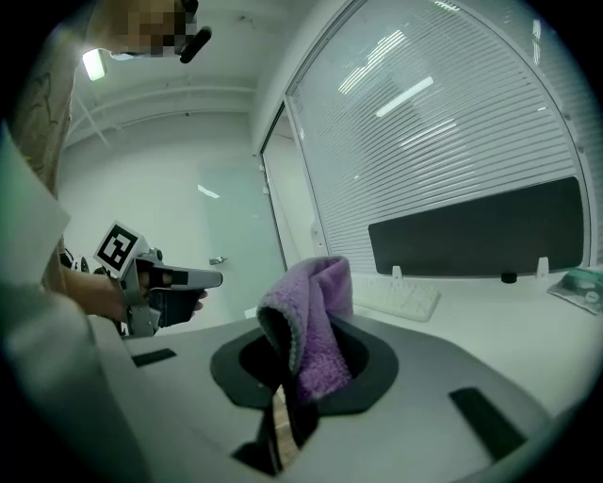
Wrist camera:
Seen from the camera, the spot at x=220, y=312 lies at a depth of 1.54 m.
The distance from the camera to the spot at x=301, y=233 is 2.19 m.
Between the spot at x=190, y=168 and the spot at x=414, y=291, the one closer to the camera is the spot at x=414, y=291.
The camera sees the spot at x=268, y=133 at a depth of 1.51 m.
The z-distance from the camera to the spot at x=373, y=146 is 0.55 m.
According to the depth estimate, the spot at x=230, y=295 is 1.62 m from the camera.
